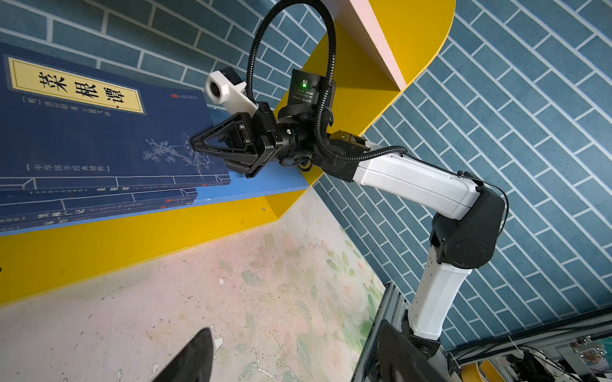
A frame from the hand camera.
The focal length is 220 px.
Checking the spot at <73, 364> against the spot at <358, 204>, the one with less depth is the spot at <73, 364>.
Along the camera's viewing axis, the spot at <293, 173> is 20.1 in out.
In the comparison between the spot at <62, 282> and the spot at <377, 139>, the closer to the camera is the spot at <62, 282>.
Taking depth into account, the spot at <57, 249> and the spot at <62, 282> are 1.6 in apart.
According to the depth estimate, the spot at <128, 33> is 15.9 in from the camera.
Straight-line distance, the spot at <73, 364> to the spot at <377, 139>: 33.5 in.
